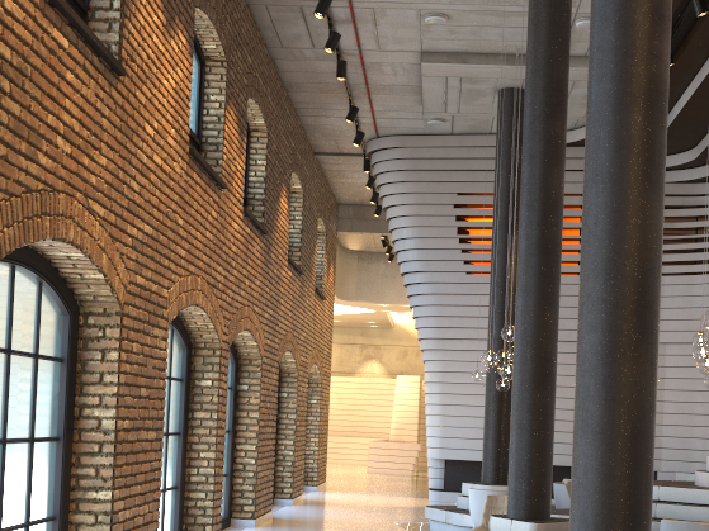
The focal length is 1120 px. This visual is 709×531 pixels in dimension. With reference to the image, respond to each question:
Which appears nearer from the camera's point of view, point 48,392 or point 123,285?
point 48,392

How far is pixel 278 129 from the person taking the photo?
51.5 ft

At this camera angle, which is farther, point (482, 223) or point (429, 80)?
point (482, 223)

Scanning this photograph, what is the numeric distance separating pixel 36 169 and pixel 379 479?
72.3 feet

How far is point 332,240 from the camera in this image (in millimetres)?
23881

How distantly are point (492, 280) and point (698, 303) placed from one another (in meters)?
3.89

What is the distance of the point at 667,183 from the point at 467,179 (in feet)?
10.3

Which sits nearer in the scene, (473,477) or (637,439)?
(637,439)

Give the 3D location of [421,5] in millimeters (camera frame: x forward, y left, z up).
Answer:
(12888, -757, 2877)

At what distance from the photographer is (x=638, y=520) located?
4.92 m

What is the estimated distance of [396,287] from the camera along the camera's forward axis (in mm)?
30972

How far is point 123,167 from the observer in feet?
27.1

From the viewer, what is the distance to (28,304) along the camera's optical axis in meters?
7.44

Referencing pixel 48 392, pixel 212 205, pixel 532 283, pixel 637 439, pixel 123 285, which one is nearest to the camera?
pixel 637 439

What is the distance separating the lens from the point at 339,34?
44.3ft

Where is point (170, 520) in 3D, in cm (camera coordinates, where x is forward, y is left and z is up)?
(1147, 192, -265)

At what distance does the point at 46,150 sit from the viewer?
670cm

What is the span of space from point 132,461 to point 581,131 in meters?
10.9

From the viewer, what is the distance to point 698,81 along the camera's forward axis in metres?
13.9

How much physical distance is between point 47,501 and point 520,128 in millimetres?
9258

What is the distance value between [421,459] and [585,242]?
31887mm

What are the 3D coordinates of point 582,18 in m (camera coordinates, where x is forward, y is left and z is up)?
(12.97, -2.58, 2.77)

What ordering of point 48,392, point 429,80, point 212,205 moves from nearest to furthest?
point 48,392, point 212,205, point 429,80
